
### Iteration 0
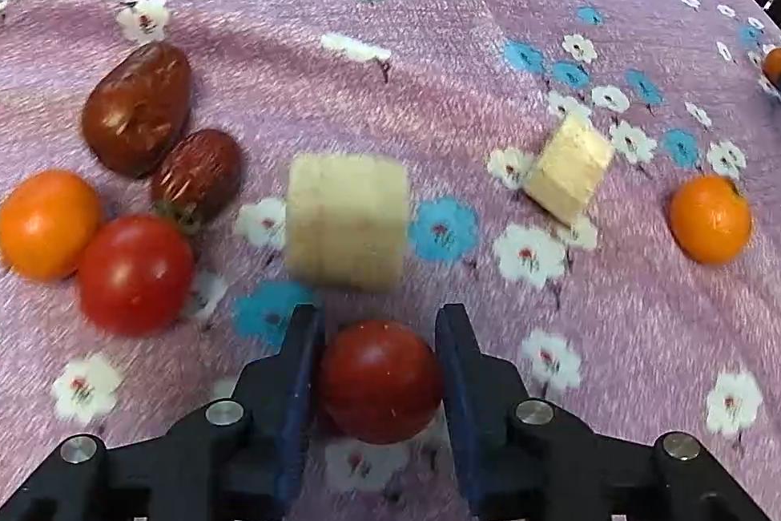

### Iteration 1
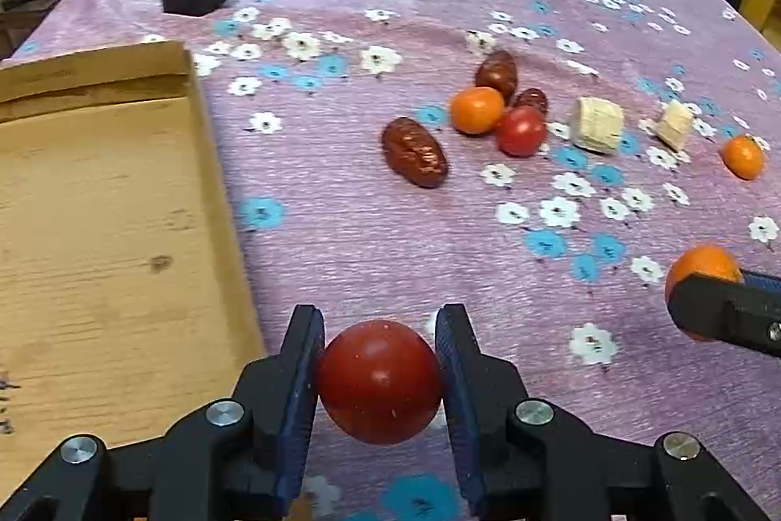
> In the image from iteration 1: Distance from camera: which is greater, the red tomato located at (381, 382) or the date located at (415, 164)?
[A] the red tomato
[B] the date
[B]
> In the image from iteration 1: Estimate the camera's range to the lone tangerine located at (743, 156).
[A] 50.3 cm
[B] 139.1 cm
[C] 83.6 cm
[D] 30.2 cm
[D]
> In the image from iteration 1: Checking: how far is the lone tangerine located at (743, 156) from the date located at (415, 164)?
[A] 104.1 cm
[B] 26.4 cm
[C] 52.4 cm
[B]
